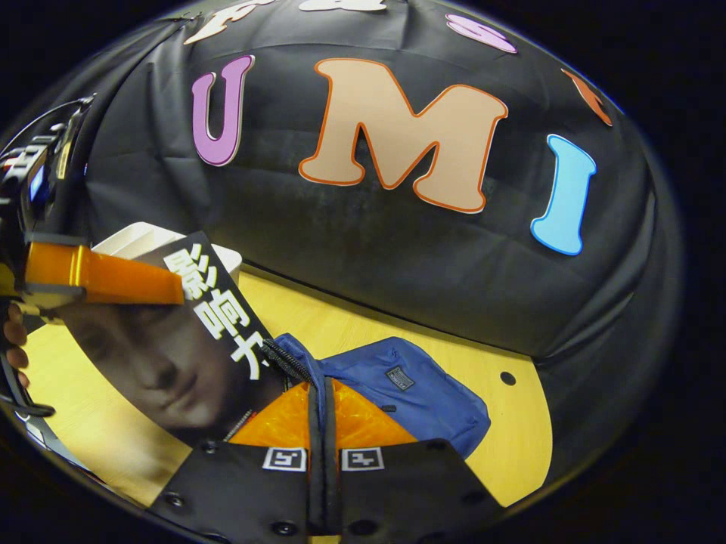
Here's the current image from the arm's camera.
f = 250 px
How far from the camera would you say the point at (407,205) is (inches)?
The point at (407,205) appears at a camera distance of 17.8 in.

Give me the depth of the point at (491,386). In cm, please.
The point at (491,386) lies at roughly 48.0 cm from the camera.

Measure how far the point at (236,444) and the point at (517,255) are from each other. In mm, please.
Taking depth into account, the point at (236,444) and the point at (517,255) are 575 mm apart.

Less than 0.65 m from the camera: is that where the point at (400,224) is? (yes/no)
Yes

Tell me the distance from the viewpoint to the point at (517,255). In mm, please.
In camera coordinates, the point at (517,255) has a depth of 466 mm.

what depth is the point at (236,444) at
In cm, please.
Seen from the camera, the point at (236,444) lies at a depth of 5.7 cm.

